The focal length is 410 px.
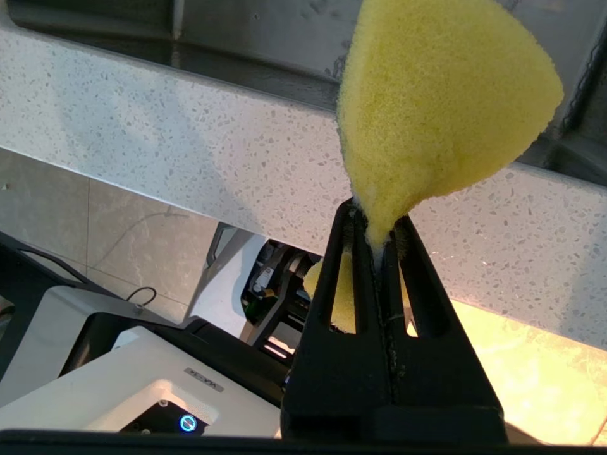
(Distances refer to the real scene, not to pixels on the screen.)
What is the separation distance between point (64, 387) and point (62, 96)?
0.757 feet

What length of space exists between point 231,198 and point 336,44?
26.2cm

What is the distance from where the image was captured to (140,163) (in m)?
0.342

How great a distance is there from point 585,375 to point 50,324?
131.7 centimetres

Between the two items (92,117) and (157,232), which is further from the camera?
(157,232)

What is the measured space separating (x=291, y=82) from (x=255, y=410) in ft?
1.035

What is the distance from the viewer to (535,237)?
25.6cm

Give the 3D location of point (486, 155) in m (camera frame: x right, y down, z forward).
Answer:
(0.047, -0.019, 0.102)

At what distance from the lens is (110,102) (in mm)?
334

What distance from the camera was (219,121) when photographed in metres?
0.306

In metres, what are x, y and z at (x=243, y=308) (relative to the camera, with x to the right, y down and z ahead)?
(-0.165, 0.220, 1.127)

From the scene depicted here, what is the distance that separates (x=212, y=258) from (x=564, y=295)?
985 millimetres

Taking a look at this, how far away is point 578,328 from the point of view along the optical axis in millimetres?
263

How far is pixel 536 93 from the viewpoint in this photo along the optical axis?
9.9cm

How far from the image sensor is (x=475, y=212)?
26.4 cm

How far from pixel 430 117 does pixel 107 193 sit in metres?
1.554

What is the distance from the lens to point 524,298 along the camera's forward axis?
26.9cm

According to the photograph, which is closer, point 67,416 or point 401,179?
point 401,179

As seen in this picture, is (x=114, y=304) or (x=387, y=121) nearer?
(x=387, y=121)

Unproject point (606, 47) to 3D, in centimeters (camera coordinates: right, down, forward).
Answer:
(29.8, -17.7, 37.7)

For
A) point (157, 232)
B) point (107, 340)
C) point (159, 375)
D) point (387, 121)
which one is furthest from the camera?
point (157, 232)

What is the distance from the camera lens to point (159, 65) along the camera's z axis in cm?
31.7

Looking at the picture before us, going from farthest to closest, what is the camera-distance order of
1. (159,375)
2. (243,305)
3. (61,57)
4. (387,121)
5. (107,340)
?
(243,305) → (107,340) → (159,375) → (61,57) → (387,121)
